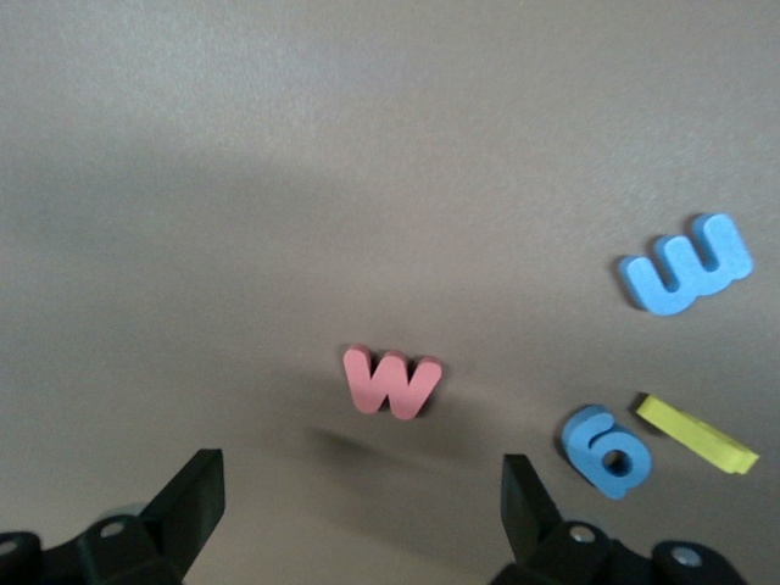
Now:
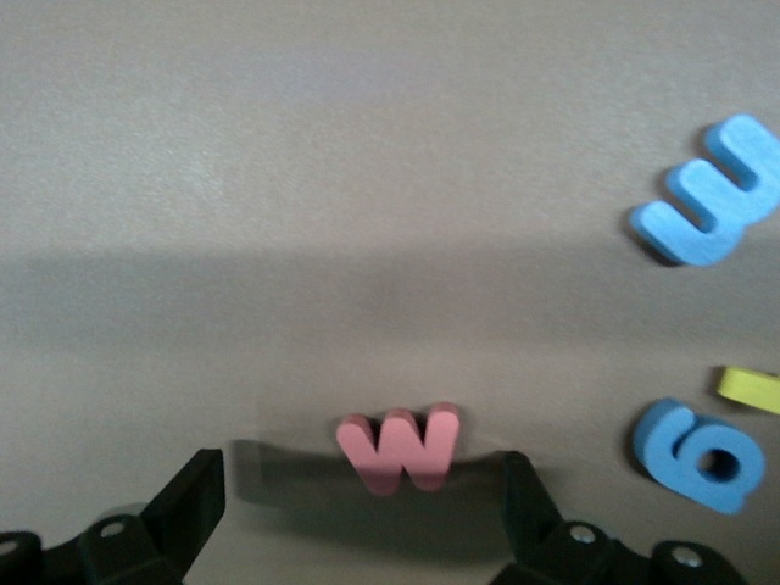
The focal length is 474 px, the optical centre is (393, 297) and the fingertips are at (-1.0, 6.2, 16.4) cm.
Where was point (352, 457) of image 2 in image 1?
[350, 376]
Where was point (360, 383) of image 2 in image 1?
[373, 322]
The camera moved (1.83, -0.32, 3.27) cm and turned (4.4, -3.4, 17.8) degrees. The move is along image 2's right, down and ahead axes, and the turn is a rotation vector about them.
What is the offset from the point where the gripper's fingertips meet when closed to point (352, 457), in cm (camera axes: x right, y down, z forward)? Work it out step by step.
Match in image 1: (350, 376)
Lens distortion: small
With the camera's turn undone = (350, 376) rotated by (-4.4, 3.4, -17.8) degrees = (410, 418)
Disparity in x = 410 − 352 = 58 px
Pixels from centre = 410 − 393 = 17 px
Depth = (focal length × move right − pixels from centre × move ahead) / disparity = (474 × 1.83 − 17 × 3.27) / 58 = (867.42 − 55.59) / 58 = 811.83 / 58 = 14.0 cm
Right of the camera = (x − centre x) × depth / focal length = (352 − 393) × 14.0 / 474 = -1.2 cm
Down from the camera = (y − centre y) × depth / focal length = (457 − 297) × 14.0 / 474 = 4.7 cm
From the fingertips = (right, down, depth) − fingertips = (-1.2, 4.7, 14.0) − (-1.0, 6.2, 16.4) = (-0.2, -1.5, -2.4) cm
Between the fingers? maybe
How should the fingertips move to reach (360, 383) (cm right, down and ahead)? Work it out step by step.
Match in image 1: (373, 322)
Lens distortion: small
With the camera's turn undone = (373, 322) rotated by (-4.4, 3.4, -17.8) degrees = (415, 359)
Disparity in x = 415 − 360 = 55 px
Pixels from centre = 415 − 393 = 22 px
Depth = (focal length × move right − pixels from centre × move ahead) / disparity = (474 × 1.83 − 22 × 3.27) / 55 = (867.42 − 71.94) / 55 = 795.48 / 55 = 14.5 cm
Right of the camera = (x − centre x) × depth / focal length = (360 − 393) × 14.5 / 474 = -1.0 cm
Down from the camera = (y − centre y) × depth / focal length = (383 − 297) × 14.5 / 474 = 2.6 cm
From the fingertips = (right, down, depth) − fingertips = (-1.0, 2.6, 14.5) − (-1.0, 6.2, 16.4) = (0.0, -3.6, -1.9) cm
Between the fingers? no
